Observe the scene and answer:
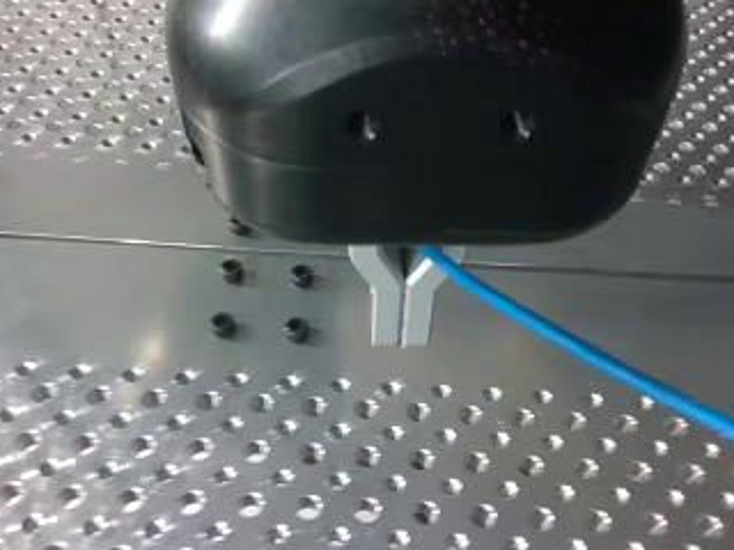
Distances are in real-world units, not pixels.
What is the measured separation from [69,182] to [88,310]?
0.082m

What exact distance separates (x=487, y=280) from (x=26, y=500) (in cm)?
20.3

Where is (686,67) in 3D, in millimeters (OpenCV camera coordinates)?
(203, -131, 453)

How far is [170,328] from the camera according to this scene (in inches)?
11.07

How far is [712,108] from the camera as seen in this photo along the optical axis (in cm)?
42.4

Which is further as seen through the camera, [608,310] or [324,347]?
[608,310]

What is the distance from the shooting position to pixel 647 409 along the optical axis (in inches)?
10.89

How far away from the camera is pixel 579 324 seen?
0.994ft

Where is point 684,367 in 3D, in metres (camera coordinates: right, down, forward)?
(0.131, 0.039, 0.292)

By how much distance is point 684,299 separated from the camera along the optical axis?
0.318 meters

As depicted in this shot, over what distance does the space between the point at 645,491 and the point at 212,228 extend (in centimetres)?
21.1

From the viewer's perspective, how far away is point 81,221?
31.7 cm

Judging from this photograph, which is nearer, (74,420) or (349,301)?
(74,420)

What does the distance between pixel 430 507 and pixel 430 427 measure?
0.031m

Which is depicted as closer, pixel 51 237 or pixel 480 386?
pixel 480 386

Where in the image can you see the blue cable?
(599, 358)

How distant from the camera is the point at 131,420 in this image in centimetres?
25.2

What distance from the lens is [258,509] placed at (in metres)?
0.234

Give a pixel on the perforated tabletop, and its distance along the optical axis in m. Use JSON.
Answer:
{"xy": [88, 459], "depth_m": 0.240}
